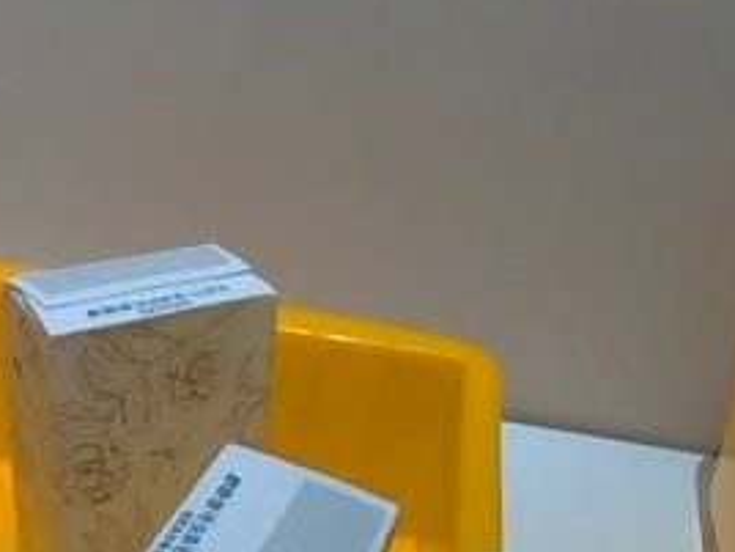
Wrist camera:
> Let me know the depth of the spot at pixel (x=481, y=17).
37.2 centimeters
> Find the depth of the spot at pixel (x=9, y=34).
38.4 centimeters
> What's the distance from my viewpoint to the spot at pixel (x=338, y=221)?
40.6 centimeters
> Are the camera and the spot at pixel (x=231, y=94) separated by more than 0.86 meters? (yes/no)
no
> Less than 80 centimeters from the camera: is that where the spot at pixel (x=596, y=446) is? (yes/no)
yes
